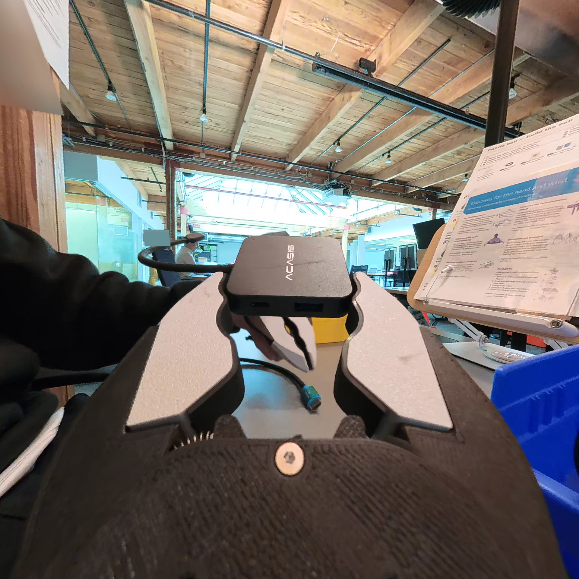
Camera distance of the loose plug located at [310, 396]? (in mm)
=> Roughly 289mm
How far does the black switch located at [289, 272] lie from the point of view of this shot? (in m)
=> Roughly 0.123m
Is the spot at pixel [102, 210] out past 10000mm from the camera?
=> No
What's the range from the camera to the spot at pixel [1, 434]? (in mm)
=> Roughly 238mm
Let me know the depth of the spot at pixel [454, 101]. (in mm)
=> Roughly 3220mm
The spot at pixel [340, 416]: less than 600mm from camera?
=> Yes
